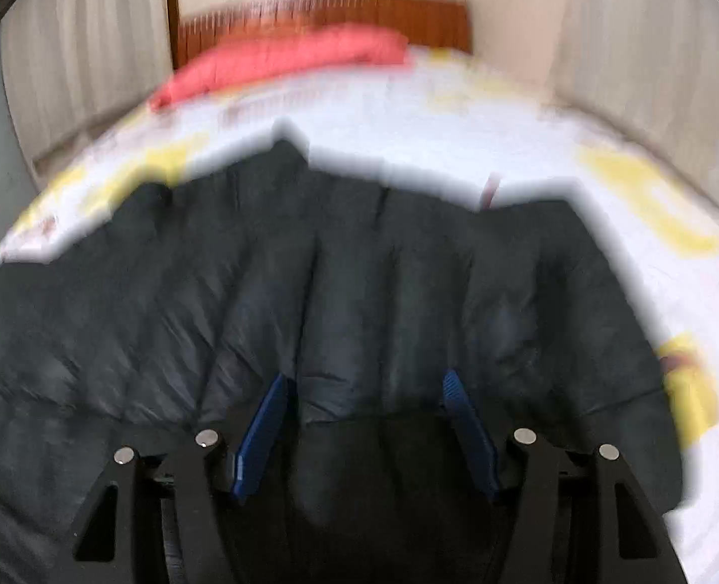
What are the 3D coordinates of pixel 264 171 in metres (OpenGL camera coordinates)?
(-0.073, 0.092, -0.216)

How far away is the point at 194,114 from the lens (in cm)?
54.7

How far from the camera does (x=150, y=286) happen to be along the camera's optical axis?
6.21 inches

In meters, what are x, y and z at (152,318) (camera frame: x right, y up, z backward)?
(-0.115, -0.014, -0.143)

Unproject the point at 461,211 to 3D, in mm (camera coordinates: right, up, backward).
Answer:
(66, 53, -190)

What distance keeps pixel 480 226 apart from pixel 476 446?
13.9 cm

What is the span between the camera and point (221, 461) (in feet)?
0.208

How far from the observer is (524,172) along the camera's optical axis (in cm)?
27.5

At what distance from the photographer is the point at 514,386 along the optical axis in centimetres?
11.5

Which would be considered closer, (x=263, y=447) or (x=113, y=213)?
(x=263, y=447)

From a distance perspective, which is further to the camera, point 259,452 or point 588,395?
point 588,395

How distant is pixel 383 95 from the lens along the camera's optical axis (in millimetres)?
492

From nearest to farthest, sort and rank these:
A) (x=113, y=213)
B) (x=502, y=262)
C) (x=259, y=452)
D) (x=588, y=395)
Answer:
(x=259, y=452), (x=588, y=395), (x=502, y=262), (x=113, y=213)

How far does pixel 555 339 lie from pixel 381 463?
96 mm

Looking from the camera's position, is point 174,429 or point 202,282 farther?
point 202,282

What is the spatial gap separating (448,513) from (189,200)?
0.257m

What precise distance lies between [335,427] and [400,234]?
0.115 metres

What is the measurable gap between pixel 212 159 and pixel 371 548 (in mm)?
392

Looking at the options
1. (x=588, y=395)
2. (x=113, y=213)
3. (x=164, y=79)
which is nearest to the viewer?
(x=588, y=395)

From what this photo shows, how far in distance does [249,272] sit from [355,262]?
58mm

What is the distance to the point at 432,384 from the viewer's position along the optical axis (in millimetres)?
119

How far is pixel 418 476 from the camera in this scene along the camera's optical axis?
0.092 meters

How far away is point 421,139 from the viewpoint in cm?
32.4
